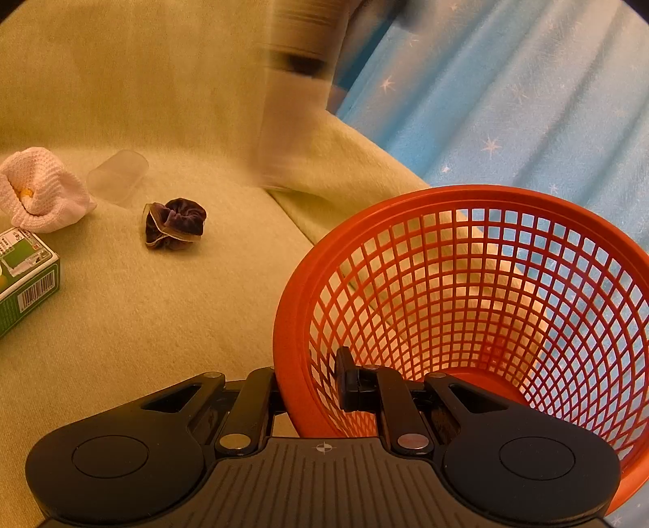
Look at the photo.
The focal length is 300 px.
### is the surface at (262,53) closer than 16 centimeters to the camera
No

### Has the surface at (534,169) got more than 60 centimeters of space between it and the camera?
No

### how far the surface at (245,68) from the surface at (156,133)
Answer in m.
Approximately 0.178 meters.

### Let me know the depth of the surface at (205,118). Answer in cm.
42.7 centimeters or so.

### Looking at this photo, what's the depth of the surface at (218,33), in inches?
The depth is 12.5 inches.

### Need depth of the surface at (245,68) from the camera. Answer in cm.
Its depth is about 38.8 centimeters.

